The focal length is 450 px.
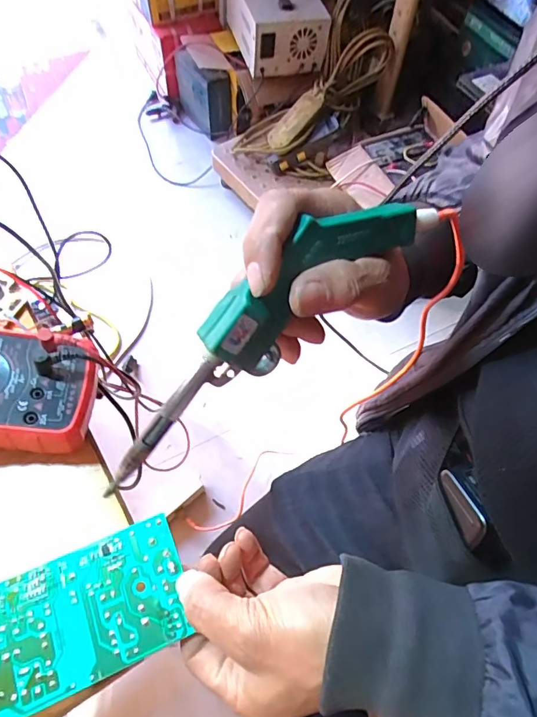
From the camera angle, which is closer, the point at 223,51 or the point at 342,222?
the point at 342,222

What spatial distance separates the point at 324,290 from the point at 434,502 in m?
0.235

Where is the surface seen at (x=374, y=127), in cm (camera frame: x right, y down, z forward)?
(30.0, -64.7, 128.6)

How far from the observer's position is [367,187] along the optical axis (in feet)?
3.422

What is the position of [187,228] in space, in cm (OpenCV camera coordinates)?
(-23.0, -36.7, 130.1)

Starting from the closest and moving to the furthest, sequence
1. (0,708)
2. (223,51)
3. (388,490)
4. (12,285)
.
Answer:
1. (0,708)
2. (12,285)
3. (388,490)
4. (223,51)

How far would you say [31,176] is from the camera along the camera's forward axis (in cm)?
128.8

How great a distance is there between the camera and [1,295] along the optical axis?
15.77 inches

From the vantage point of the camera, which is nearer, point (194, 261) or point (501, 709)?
point (501, 709)

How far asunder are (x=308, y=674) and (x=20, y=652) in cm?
16.3

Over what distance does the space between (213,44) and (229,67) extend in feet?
0.237

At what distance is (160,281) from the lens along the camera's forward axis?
125.0 cm

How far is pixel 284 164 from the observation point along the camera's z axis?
115.7cm

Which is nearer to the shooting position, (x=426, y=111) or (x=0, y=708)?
(x=0, y=708)

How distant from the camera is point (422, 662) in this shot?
0.206 meters

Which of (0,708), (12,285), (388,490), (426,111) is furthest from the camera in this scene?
(426,111)

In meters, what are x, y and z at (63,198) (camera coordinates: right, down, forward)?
(-0.610, -0.476, 1.375)

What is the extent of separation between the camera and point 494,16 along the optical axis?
1.140m

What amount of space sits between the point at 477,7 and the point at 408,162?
458mm

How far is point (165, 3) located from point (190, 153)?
37.9cm

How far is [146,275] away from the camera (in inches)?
49.26

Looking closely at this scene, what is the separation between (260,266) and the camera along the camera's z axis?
0.216m

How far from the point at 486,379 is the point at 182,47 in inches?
48.45
